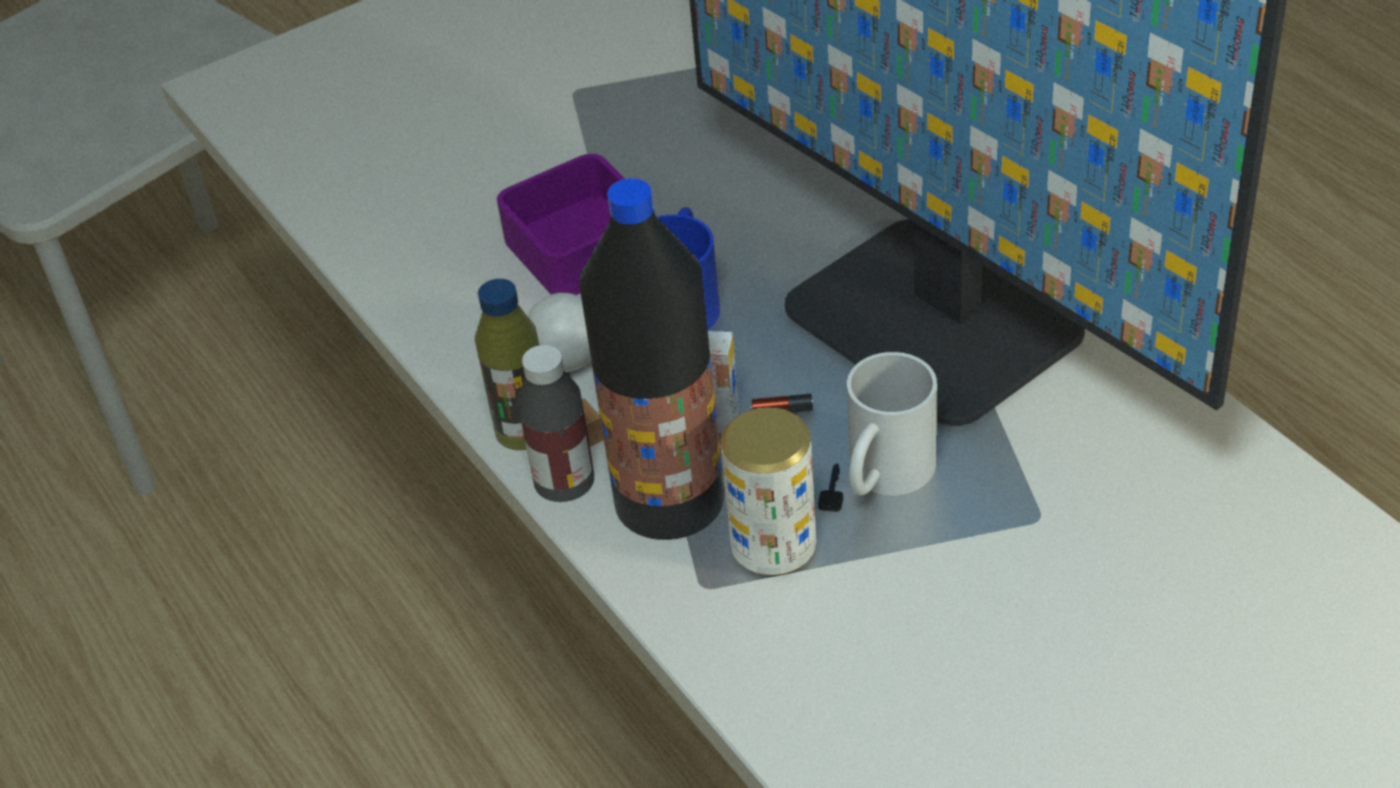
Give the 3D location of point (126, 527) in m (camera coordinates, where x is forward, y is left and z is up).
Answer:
(2.538, 0.743, -0.173)

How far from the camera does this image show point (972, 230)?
1558 millimetres

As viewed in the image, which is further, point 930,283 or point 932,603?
point 930,283

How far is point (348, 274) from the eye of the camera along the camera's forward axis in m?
1.783

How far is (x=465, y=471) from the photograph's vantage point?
8.408 feet

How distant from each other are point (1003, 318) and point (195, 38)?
1297 mm

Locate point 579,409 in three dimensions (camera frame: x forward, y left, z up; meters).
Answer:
(1.512, 0.093, -0.012)

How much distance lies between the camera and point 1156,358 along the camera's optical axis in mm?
1460

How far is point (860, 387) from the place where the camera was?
5.033 ft

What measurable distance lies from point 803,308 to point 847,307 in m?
0.038

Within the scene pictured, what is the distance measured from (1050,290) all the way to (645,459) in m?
0.343

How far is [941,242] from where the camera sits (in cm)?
161.8

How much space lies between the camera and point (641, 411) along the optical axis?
4.679ft

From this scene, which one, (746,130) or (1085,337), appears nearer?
(1085,337)

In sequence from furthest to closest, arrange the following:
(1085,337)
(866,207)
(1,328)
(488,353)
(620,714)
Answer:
(1,328) → (620,714) → (866,207) → (1085,337) → (488,353)

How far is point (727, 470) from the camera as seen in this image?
1430mm

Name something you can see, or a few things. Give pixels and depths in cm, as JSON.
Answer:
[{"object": "monitor", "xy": [1018, 173], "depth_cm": 147.4}]

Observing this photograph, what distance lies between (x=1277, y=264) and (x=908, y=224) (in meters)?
1.150
